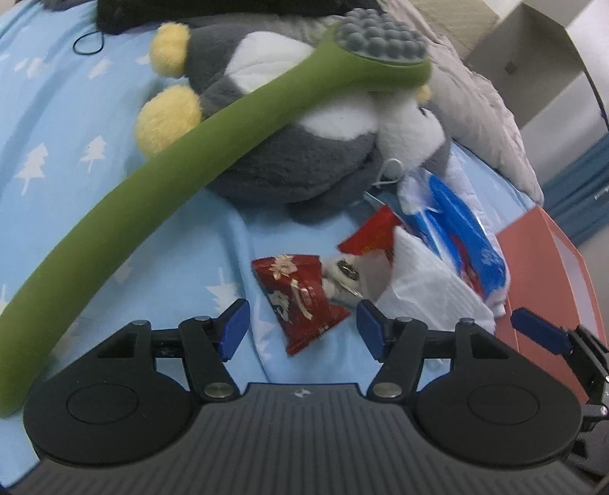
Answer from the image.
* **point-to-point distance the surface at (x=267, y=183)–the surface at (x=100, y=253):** 0.105 metres
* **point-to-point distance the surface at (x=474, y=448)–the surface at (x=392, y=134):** 0.235 metres
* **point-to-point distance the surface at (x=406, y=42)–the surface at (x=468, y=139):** 0.409 metres
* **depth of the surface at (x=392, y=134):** 0.227 metres
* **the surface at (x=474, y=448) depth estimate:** 0.036 metres
